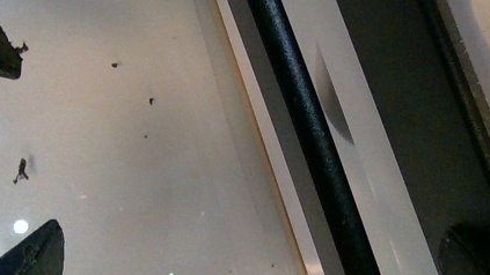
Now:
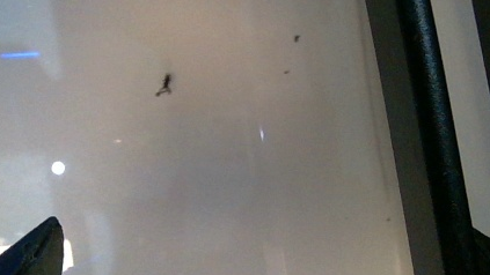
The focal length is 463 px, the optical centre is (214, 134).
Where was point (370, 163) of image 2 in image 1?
[246, 211]
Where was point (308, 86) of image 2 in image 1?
[171, 146]
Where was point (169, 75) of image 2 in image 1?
[25, 160]
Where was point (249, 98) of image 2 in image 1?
[113, 169]
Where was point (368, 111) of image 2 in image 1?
[236, 160]
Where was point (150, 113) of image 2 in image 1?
[10, 203]
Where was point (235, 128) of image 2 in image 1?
[103, 202]
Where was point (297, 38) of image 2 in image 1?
[152, 101]
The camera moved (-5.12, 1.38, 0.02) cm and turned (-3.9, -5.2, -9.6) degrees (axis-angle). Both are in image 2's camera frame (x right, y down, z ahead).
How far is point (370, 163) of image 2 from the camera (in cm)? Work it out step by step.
In image 1: (246, 211)
Lens distortion: small
Without the rotation = (246, 211) rotated by (3.9, 5.2, 9.6) degrees = (277, 187)
Shift in x = 277 − 370 = -93 px
Pixels from centre = 277 − 214 = 63 px
Depth = (focal length × move right − pixels from centre × move ahead) ÷ shift = (463 × (-5.12) − 63 × 0.02) ÷ (-93) = (-2370.56 − 1.26) ÷ (-93) = -2371.82 ÷ (-93) = 25.5 cm
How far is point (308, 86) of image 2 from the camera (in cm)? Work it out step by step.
In image 1: (171, 146)
Lens distortion: small
Without the rotation = (171, 146) rotated by (3.9, 5.2, 9.6) degrees = (214, 111)
Shift in x = 214 − 308 = -94 px
Pixels from centre = 214 − 214 = 0 px
Depth = (focal length × move right − pixels from centre × move ahead) ÷ shift = (463 × (-5.12) − 0 × 0.02) ÷ (-94) = (-2370.56 − 0) ÷ (-94) = -2370.56 ÷ (-94) = 25.2 cm
